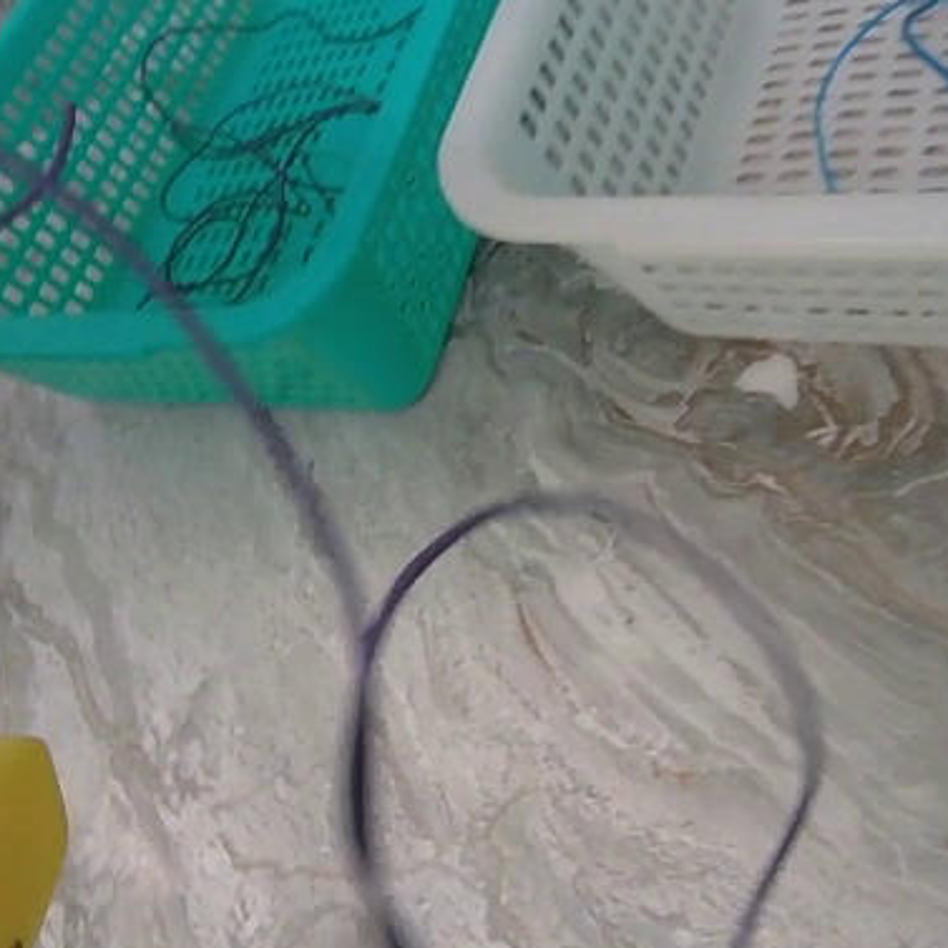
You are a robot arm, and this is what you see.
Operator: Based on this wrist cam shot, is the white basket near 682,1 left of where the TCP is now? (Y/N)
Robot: N
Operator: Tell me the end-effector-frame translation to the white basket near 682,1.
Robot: right 6.8 cm, up 5.2 cm, forward 32.1 cm
